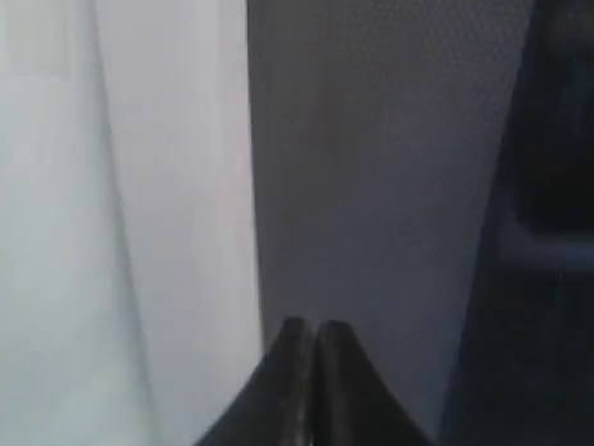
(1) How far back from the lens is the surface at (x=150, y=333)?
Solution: Roughly 28 cm from the viewpoint.
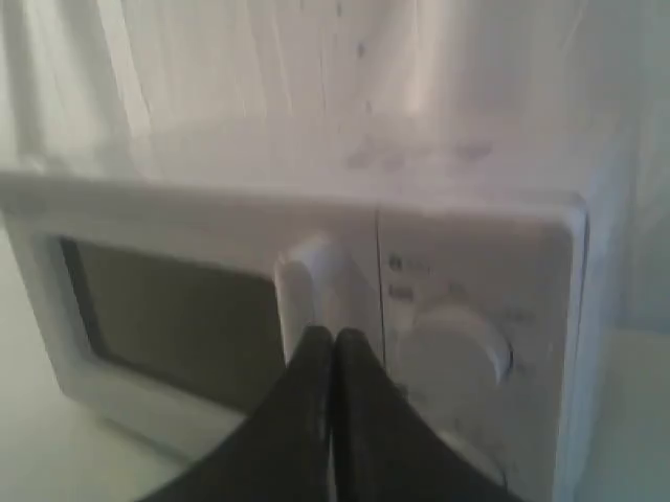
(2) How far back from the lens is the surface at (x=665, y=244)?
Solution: Roughly 52 cm from the viewpoint.
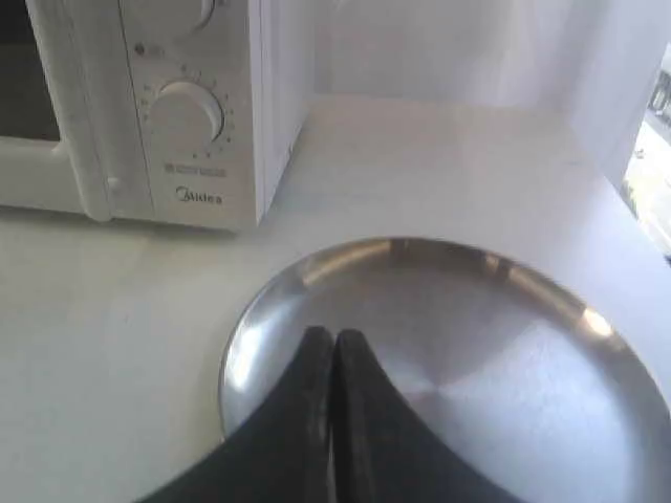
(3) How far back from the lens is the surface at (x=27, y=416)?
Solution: Roughly 28 cm from the viewpoint.
